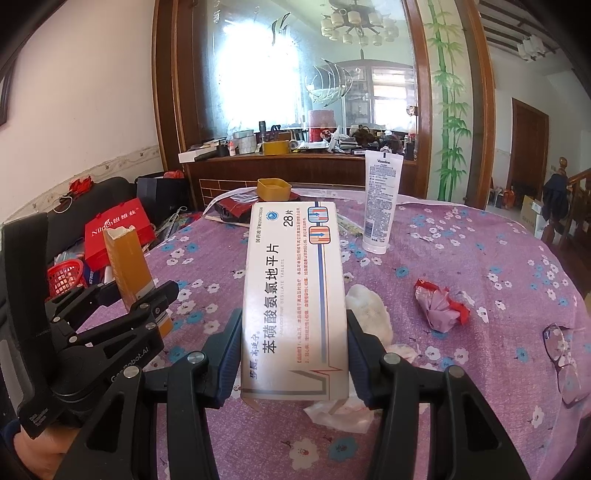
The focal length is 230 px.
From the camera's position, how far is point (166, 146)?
1220 mm

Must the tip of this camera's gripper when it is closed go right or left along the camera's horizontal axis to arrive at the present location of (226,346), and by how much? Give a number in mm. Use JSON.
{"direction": "left", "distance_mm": 27}

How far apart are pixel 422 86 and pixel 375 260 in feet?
2.196

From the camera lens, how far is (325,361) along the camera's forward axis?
9.2cm

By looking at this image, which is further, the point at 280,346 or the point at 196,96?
the point at 196,96

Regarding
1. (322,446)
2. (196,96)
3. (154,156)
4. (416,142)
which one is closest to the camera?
(322,446)

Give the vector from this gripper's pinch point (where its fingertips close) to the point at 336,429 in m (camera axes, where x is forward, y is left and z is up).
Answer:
(0.009, -0.035, -0.102)

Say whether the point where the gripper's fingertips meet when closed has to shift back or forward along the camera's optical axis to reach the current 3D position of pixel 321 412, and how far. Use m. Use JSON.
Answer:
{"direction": "forward", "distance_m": 0.020}

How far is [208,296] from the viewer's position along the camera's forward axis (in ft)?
0.948

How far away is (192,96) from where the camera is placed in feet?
3.347

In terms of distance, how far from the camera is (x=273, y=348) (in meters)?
0.096

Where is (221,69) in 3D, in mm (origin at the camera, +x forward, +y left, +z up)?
(938, 408, 1078)

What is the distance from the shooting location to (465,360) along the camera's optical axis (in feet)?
0.539

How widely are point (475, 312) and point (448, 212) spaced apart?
40.1cm

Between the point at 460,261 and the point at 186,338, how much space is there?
426 millimetres

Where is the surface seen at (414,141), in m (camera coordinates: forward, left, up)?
(0.645, -0.438, 0.404)

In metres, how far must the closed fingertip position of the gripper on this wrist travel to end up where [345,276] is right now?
0.190

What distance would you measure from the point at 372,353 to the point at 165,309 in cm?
15.5

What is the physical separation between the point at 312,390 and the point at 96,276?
1126 mm

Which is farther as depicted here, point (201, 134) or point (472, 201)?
point (201, 134)

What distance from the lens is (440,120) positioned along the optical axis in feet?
2.048

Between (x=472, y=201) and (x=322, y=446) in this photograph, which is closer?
(x=322, y=446)

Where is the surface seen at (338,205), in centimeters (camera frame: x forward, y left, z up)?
(52.4, -11.2, 12.0)

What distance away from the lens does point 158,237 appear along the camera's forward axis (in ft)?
3.201

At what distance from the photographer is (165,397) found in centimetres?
5.9

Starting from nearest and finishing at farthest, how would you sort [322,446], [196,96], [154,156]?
[322,446]
[196,96]
[154,156]

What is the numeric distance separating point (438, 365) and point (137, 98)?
198.2cm
